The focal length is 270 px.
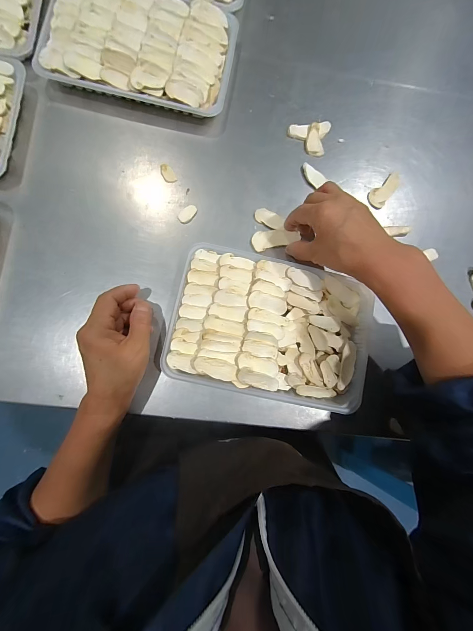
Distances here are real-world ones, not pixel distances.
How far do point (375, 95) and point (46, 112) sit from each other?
18.15 inches

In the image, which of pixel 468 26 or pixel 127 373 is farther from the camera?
pixel 468 26

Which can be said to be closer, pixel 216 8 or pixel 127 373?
pixel 127 373

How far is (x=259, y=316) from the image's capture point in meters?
0.31

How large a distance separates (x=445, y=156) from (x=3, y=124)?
0.59 meters

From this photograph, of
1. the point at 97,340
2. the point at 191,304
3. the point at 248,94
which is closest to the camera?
the point at 97,340

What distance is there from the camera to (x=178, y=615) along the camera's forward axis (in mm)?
141

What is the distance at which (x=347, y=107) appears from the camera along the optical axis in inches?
15.40

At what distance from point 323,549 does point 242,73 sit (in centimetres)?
54.4

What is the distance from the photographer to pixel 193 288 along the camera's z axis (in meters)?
0.31

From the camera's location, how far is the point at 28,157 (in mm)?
339

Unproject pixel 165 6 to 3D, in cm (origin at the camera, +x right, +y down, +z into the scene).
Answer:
(-9.1, -39.8, 34.6)

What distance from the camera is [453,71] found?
40.6 cm

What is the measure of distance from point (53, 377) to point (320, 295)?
0.33m

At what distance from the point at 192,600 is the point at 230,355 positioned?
7.55 inches

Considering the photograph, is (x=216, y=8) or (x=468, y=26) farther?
(x=468, y=26)

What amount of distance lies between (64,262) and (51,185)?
0.10 m

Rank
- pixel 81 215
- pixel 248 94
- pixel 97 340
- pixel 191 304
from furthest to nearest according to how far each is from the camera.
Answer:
1. pixel 248 94
2. pixel 81 215
3. pixel 191 304
4. pixel 97 340

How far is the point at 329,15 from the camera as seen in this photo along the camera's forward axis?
41.2 cm

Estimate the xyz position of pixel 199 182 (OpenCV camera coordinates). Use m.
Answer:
(-0.055, -0.199, 0.403)

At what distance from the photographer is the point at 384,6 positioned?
1.354 feet

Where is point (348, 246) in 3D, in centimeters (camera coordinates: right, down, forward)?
(11.0, -6.8, 26.3)

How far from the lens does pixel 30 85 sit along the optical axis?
338 mm
